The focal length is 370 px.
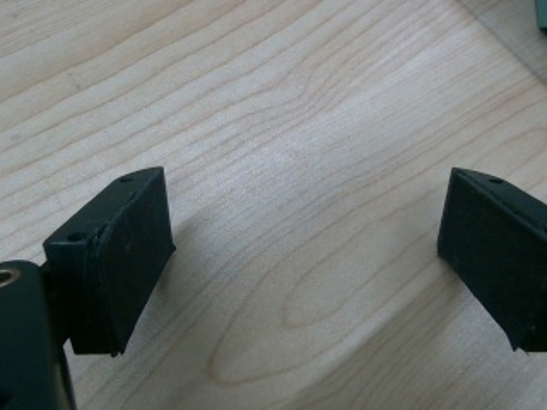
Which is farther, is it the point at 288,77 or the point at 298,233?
the point at 288,77

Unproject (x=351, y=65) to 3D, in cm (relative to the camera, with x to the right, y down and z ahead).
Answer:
(2.8, -4.9, 13.1)

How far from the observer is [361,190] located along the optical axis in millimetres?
111

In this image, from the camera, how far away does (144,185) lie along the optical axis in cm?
8.0

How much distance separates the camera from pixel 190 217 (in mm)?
108

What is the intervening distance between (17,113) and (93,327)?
92 mm

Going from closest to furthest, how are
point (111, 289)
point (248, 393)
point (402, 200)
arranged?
point (111, 289), point (248, 393), point (402, 200)

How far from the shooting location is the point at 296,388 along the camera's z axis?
8.9cm

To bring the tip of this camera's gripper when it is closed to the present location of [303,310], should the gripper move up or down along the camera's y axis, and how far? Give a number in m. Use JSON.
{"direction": "down", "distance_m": 0.032}

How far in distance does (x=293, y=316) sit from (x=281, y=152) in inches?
1.96

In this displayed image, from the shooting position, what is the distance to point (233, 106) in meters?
0.12

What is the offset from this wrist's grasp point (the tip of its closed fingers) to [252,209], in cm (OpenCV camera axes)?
(-1.4, 0.6, 0.1)

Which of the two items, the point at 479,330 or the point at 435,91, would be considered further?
the point at 435,91

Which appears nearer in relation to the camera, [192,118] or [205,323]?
[205,323]

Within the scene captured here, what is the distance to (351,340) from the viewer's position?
94 mm

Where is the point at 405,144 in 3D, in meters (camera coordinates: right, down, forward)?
(0.043, -0.019, 0.118)

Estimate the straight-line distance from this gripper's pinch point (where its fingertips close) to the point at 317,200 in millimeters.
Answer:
6

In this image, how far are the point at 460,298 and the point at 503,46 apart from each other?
0.10 metres

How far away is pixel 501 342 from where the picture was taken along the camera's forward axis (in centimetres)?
9.3

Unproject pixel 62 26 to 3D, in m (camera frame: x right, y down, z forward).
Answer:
(-0.078, -0.066, 0.138)

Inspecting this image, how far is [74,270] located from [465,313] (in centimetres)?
9.2

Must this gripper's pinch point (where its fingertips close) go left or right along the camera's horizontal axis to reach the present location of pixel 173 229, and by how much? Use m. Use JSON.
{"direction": "left", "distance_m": 0.036}

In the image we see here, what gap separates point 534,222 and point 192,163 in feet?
0.29

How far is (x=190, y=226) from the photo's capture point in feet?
0.35

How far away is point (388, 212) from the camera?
10.8 cm

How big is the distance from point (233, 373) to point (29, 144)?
3.67 inches

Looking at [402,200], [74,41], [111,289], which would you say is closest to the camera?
[111,289]
